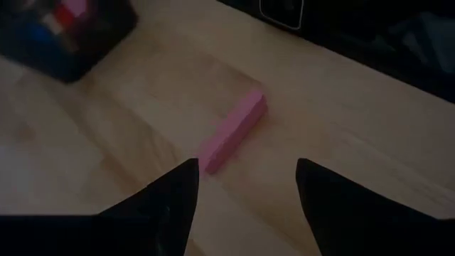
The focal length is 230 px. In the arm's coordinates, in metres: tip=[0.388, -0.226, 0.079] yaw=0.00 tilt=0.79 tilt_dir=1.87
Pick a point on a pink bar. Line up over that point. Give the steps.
Pink bar: pixel (220, 146)
Where the gripper would land: (270, 191)
Gap right in the picture ≈ -0.033 m
Gap up in the picture ≈ 0.032 m
Picture right, in the arm's axes = (cos(yaw), sin(yaw)) = (cos(0.00), sin(0.00)) = (1.000, 0.000)
Picture up, in the arm's axes = (-sin(yaw), cos(yaw)) = (0.000, 1.000)
Move = gap right * picture right + gap up * picture up = -0.033 * (1.000, 0.000) + 0.032 * (0.000, 1.000) = (-0.033, 0.032) m
Goal = tip + move = (0.388, -0.226) + (-0.033, 0.032) = (0.355, -0.194) m
Length of the move = sqrt((-0.033)^2 + 0.032^2) = 0.046 m
Lined up to begin with (within 0.02 m)? 0.046 >= 0.02, so no
